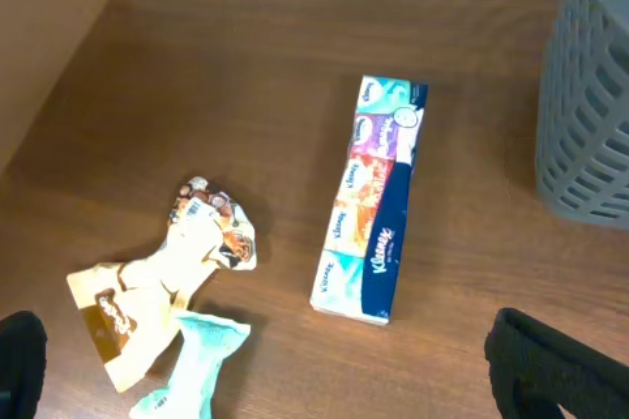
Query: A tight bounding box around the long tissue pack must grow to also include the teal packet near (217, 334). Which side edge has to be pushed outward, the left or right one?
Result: left
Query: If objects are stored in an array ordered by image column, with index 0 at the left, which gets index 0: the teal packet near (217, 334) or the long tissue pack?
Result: the teal packet
